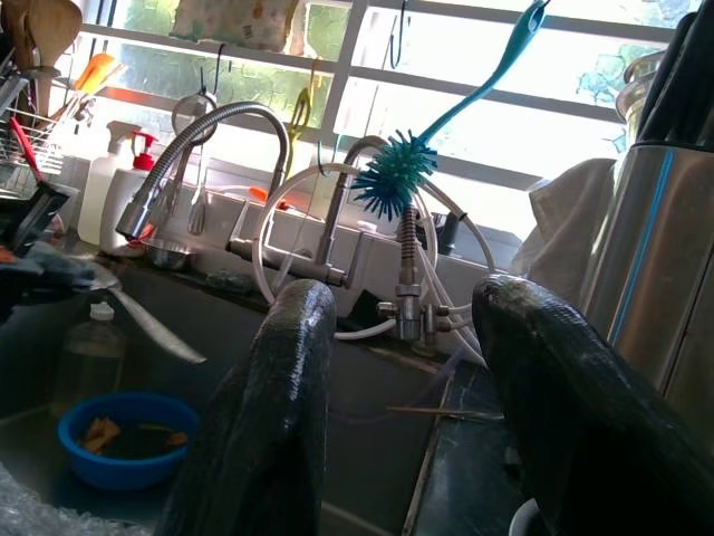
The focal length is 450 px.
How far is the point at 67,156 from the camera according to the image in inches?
29.13

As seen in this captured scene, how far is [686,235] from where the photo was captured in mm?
246

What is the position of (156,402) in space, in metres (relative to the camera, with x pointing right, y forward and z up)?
(-0.282, 0.613, -0.198)

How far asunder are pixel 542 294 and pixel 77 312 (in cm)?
69.3

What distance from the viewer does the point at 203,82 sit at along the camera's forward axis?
71.2 cm

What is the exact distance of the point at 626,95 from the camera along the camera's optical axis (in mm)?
452

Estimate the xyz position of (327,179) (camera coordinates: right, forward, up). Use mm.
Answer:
(-41, 617, 117)

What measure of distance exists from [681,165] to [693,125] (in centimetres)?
4.3

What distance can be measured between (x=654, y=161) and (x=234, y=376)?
287mm

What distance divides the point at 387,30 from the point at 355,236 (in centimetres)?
31.7

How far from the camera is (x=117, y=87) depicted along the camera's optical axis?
764mm

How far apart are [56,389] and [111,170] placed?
337 mm

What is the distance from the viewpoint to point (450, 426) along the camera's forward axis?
0.359 meters

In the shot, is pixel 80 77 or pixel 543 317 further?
pixel 80 77

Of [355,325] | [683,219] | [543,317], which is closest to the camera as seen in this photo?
[543,317]

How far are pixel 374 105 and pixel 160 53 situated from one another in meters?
0.400

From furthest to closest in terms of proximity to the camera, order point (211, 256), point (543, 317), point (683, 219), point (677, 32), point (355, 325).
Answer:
point (211, 256) → point (355, 325) → point (677, 32) → point (683, 219) → point (543, 317)

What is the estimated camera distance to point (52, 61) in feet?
2.134

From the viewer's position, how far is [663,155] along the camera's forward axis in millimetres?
257

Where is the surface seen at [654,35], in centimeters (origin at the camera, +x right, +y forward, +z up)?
(36.4, 52.7, 27.7)

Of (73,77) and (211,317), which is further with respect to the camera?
(73,77)

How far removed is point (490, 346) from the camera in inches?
3.64
